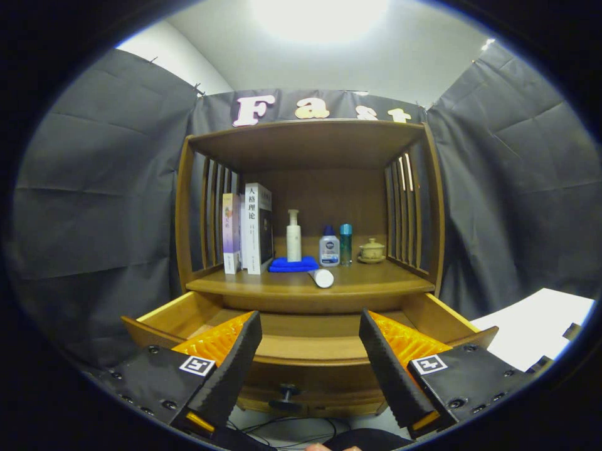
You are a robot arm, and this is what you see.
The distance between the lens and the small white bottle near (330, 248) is 59 cm.
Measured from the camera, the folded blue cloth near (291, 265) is 55 cm away.
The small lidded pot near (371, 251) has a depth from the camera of 59 cm.
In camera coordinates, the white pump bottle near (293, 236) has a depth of 61 cm.
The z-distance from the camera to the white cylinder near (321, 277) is 39 cm.
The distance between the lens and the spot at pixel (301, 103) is 112 cm.
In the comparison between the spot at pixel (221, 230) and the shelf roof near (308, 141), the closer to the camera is the shelf roof near (308, 141).
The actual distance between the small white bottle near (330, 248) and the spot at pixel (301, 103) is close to 113 cm.
